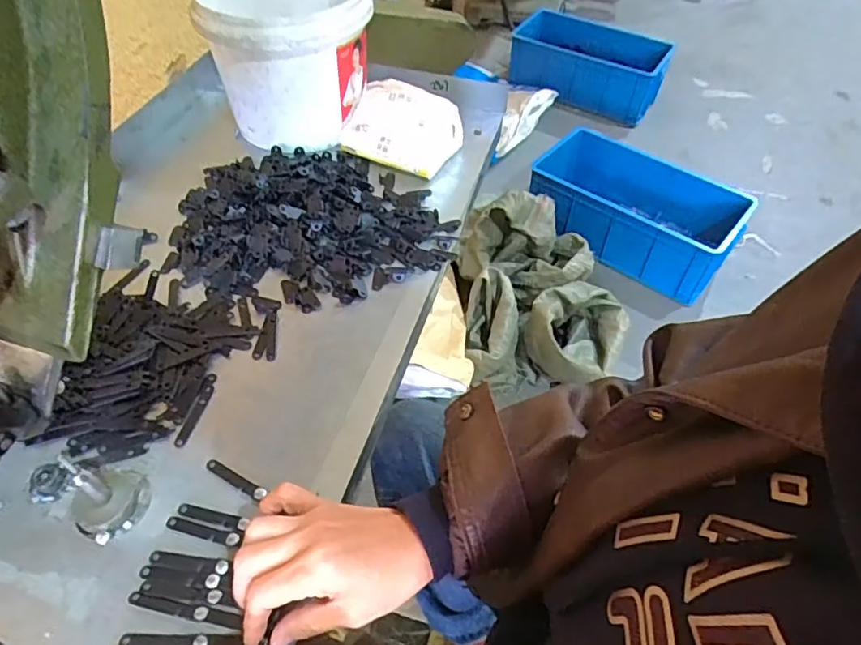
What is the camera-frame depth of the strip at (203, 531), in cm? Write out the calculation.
Edges: (166, 521), (240, 542)
Actual size across the line of sight ≈ 5.2 cm
Size in the image = sqrt((240 - 166)^2 + (542 - 521)^2) = 77 px
Focal length ≈ 560 px
Depth = focal length * actual size / size in the image = 560 * 5.2 / 77 = 37.8 cm
